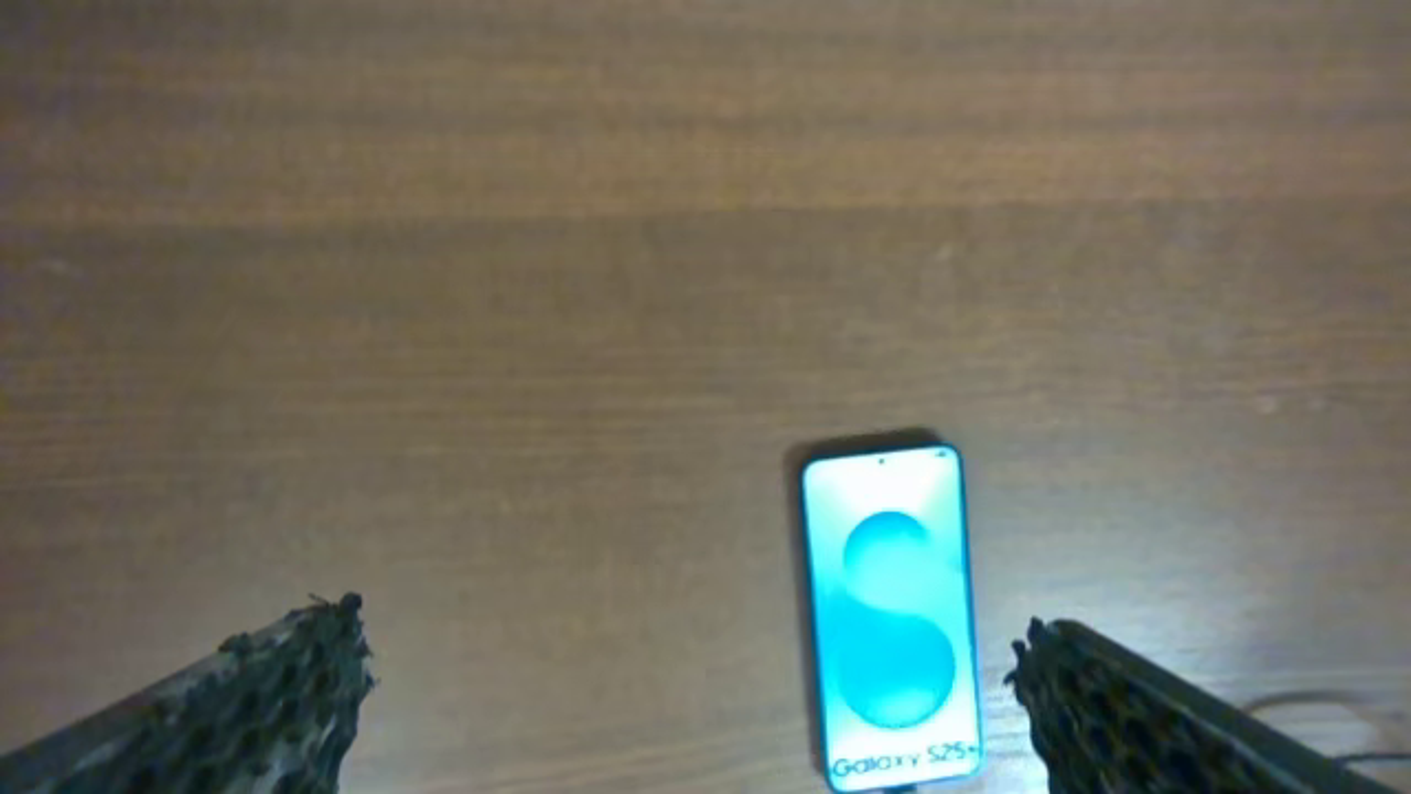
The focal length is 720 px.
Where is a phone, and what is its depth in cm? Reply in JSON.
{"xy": [885, 495], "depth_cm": 32.1}
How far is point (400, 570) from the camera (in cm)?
31.0
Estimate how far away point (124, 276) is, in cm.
29.4
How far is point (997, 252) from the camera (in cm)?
33.3
